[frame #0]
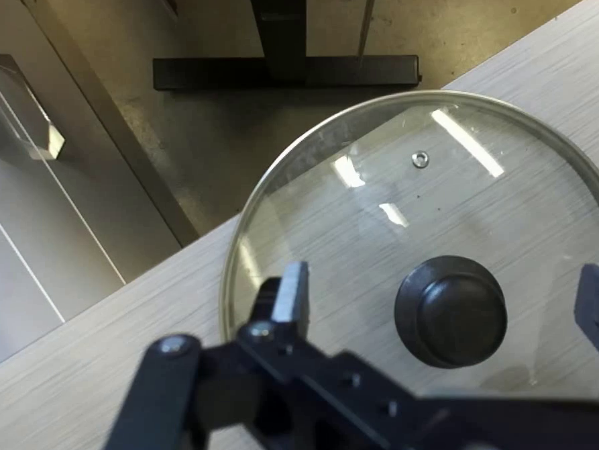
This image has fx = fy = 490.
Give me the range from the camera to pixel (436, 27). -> 1188 millimeters
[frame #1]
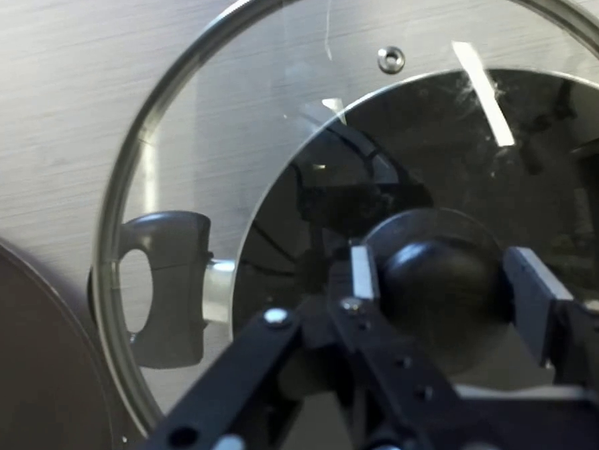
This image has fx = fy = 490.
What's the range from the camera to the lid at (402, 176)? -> 205 millimeters
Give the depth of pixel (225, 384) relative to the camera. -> 97 millimeters
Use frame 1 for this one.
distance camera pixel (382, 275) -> 160 millimeters
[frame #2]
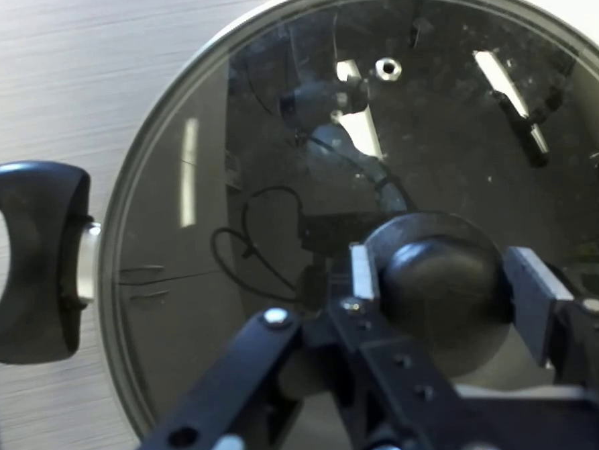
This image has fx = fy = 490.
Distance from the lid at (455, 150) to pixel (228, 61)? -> 100 millimeters
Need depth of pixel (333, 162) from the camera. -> 204 millimeters
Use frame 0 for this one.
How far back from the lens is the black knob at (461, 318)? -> 226 millimeters
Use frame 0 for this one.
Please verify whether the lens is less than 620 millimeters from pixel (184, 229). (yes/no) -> no
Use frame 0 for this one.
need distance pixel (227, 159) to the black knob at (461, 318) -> 1079 millimeters
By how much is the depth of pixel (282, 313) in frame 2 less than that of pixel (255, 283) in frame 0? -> 179 millimeters
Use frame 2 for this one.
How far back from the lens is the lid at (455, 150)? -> 202 millimeters
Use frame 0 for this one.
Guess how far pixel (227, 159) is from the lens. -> 1254 millimeters
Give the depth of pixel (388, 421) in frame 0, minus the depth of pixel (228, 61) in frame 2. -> -123 millimeters
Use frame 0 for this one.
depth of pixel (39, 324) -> 527 millimeters
